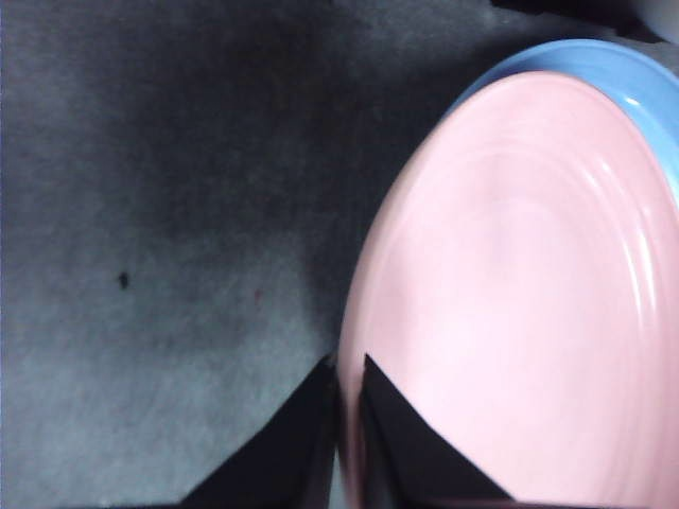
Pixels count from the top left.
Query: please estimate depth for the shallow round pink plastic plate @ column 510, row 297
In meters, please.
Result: 0.172 m from the camera.
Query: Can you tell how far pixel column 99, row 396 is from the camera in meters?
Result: It's about 0.154 m away.
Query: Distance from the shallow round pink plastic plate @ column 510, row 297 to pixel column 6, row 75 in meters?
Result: Close to 0.175 m.
